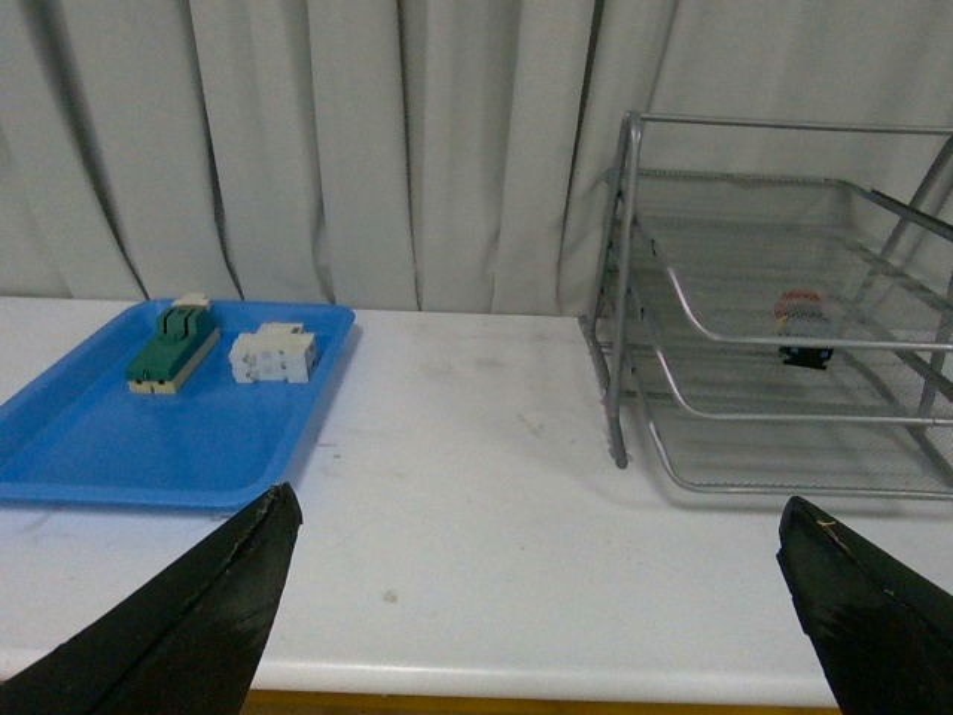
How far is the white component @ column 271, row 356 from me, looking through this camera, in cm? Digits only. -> 59.3
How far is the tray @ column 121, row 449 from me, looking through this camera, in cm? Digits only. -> 51.3
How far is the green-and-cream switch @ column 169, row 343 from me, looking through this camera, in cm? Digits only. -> 61.6
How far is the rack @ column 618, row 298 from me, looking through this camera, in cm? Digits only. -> 51.7
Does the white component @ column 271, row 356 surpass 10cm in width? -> nope
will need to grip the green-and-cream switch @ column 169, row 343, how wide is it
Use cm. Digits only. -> 5.8
